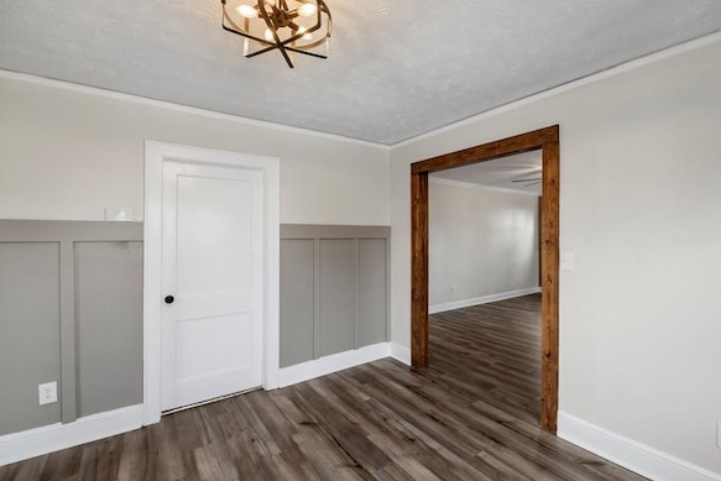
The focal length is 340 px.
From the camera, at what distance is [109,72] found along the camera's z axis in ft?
7.32

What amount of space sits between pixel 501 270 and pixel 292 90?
6.27 metres

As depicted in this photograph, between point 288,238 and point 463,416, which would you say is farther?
point 288,238

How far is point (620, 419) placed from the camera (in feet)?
6.94

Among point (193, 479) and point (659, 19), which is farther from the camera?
point (193, 479)

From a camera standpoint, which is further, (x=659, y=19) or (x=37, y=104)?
(x=37, y=104)

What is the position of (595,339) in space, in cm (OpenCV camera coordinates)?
(156, 66, 222)

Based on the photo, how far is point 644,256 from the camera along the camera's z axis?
1.98 m

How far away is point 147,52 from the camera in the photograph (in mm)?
2000

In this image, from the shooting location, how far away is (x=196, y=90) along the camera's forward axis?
2.52 metres

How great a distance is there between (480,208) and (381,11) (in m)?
5.84

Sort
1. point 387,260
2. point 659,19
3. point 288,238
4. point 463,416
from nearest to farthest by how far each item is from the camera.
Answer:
point 659,19 → point 463,416 → point 288,238 → point 387,260

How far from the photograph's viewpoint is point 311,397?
121 inches

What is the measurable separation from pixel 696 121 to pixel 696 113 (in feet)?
0.16

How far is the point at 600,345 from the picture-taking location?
2.20 metres

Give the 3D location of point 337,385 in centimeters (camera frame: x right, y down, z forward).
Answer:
(-22, 138, 330)

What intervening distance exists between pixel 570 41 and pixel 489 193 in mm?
5507

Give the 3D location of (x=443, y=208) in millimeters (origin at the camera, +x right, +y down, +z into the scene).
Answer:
(1551, -603, 6265)

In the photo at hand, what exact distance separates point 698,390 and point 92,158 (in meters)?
4.04

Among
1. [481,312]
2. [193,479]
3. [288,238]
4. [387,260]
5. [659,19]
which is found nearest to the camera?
[659,19]

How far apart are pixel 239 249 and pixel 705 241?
128 inches

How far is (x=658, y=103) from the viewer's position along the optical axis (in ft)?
6.25

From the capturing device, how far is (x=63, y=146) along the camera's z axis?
7.86 feet
